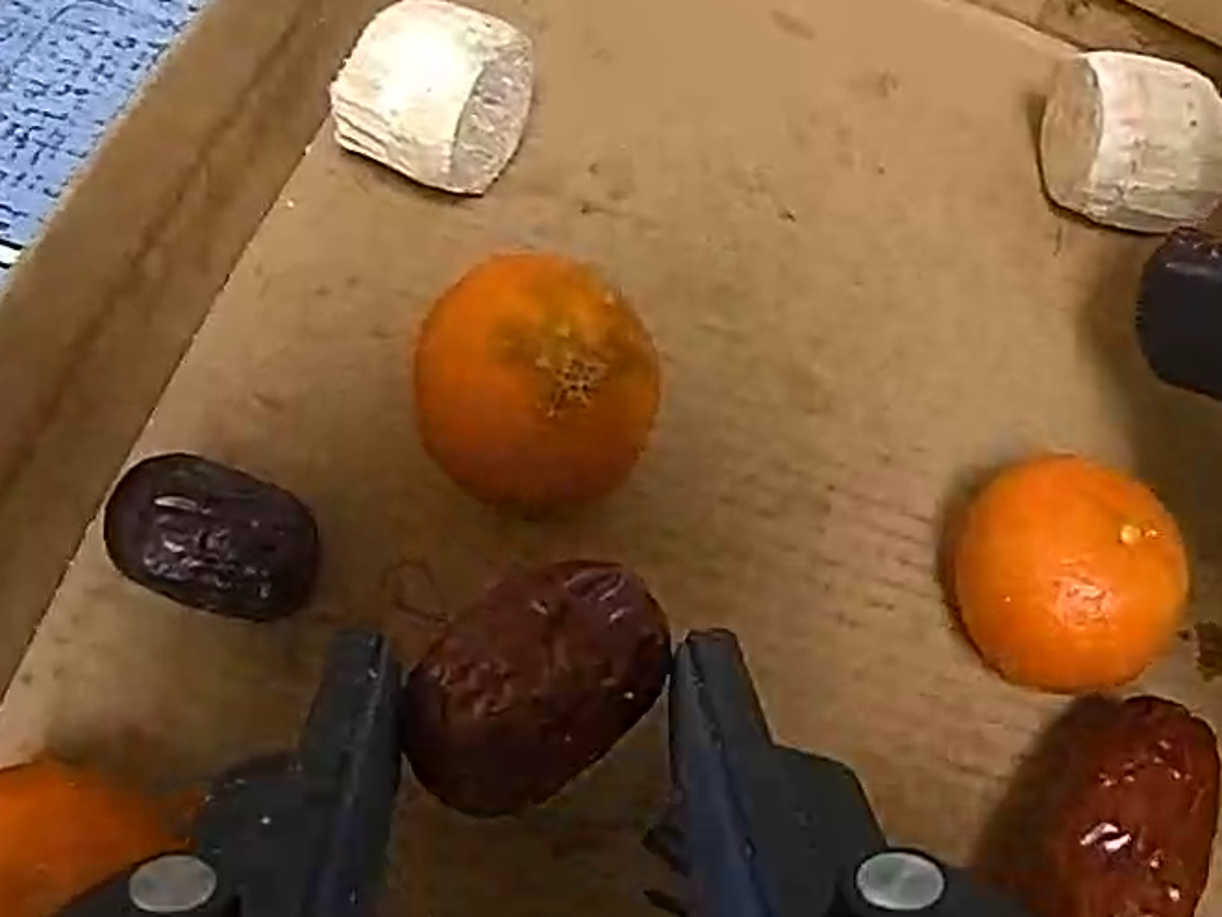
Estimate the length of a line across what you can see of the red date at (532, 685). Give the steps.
Real size ≈ 2.1 cm
Edges: (469, 606), (595, 763)
Apparent size = √((595 - 469)² + (763 - 606)²) = 201 px
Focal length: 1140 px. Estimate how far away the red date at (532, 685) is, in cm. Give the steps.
Depth = focal length × real size / apparent size = 1140 × 2.1 / 201 = 11.9 cm
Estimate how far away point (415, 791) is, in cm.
13.1
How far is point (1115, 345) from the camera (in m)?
0.184
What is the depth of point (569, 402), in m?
0.134
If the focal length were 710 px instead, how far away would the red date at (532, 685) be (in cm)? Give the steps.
Depth = focal length × real size / apparent size = 710 × 2.1 / 201 = 7.4 cm
